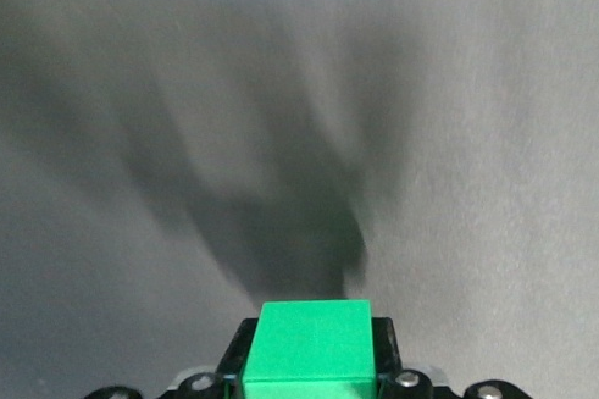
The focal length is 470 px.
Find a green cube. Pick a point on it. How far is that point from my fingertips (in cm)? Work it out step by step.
Where the fingertips would meet: at (318, 365), depth ≈ 16.4 cm
Green cube: at (311, 398), depth ≈ 12.3 cm
Ahead = object depth - fingertip depth = 12.3 - 16.4 = -4.1 cm
Right of the fingertips ≈ 0.1 cm
Down from the fingertips ≈ -0.7 cm
Total distance = √(ahead² + right² + down²) = √((-4.1)² + 0.1² + (-0.7)²) = 4.2 cm
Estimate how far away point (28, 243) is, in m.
0.175
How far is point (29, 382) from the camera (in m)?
0.210
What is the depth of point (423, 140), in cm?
15.1
